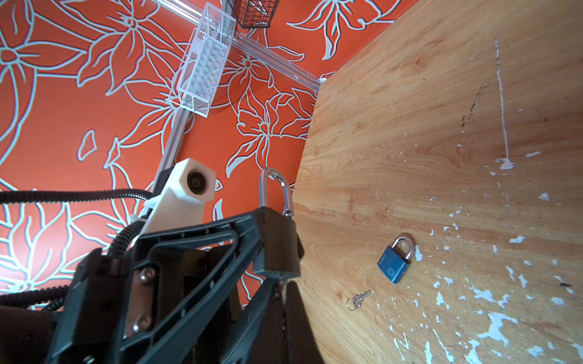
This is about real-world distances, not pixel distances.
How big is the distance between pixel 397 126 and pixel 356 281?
0.918ft

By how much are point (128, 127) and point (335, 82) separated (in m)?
0.662

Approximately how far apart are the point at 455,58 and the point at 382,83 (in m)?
0.152

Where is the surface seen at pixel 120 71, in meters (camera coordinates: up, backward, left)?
(0.292, -0.608, 0.489)

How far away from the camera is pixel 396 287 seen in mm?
297

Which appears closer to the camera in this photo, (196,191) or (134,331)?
(134,331)

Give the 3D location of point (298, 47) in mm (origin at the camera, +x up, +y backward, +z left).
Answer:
(416, -708, -45)

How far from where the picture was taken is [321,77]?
80.6 centimetres

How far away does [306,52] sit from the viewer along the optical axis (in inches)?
28.15

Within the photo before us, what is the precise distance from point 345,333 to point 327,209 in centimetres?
23.8

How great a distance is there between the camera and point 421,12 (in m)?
0.416

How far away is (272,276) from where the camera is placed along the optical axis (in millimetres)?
94

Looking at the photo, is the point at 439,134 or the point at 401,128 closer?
the point at 439,134

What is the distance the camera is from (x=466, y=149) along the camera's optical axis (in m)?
0.267

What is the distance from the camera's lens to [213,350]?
118 millimetres

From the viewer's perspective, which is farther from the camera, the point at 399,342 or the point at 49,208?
the point at 49,208

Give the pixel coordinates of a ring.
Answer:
(350,306)

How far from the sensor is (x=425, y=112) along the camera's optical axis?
1.116 feet

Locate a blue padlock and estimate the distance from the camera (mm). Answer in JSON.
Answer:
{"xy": [395, 260], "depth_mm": 296}
